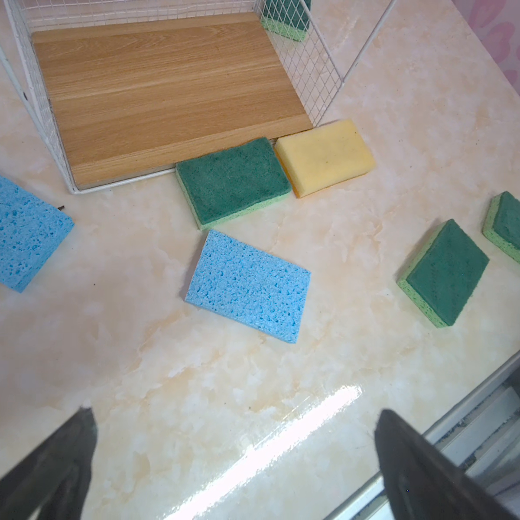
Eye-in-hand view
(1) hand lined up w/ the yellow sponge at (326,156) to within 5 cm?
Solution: No
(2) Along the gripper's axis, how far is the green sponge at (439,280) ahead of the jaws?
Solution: The green sponge at (439,280): 23.2 cm.
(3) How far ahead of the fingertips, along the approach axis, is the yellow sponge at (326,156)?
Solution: 31.0 cm in the pointing direction.
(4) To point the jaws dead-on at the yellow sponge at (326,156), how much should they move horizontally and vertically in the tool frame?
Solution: Move 11.2 cm right and 3.2 cm up.
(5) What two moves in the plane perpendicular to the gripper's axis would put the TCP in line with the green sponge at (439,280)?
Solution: The gripper should go 24.0 cm right and 8.8 cm down.
